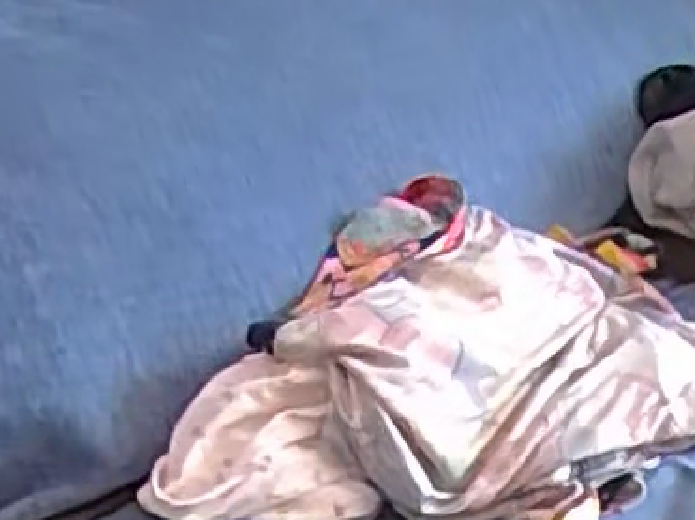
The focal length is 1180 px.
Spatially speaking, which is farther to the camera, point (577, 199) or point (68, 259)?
point (577, 199)

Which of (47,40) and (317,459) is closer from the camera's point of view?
(317,459)

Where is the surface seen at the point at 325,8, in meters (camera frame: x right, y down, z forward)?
(-0.014, -0.167, 0.800)

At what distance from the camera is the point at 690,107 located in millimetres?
827

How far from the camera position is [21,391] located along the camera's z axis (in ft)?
1.999

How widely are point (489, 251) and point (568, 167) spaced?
162 mm

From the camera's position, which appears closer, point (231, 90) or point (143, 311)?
point (143, 311)

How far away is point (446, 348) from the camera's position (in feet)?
1.971

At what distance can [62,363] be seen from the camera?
61.2 cm

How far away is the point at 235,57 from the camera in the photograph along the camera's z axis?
755 millimetres

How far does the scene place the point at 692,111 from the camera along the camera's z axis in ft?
2.686

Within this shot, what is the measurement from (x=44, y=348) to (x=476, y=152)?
309 millimetres

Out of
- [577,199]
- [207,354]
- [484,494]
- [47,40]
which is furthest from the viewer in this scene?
[577,199]

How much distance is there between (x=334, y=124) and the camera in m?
0.727

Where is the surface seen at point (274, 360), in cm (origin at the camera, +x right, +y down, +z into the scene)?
(-3.5, 5.0, 59.4)

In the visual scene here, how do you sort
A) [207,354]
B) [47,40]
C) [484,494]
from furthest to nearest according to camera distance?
1. [47,40]
2. [207,354]
3. [484,494]

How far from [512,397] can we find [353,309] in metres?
0.092

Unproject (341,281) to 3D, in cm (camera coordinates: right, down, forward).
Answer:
(-0.2, 1.2, 66.4)

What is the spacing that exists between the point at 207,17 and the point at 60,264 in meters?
0.223

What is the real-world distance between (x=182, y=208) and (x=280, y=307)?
73 mm

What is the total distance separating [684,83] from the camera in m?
0.880

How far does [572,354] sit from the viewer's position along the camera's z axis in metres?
0.625

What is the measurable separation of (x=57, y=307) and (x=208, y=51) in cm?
21.7
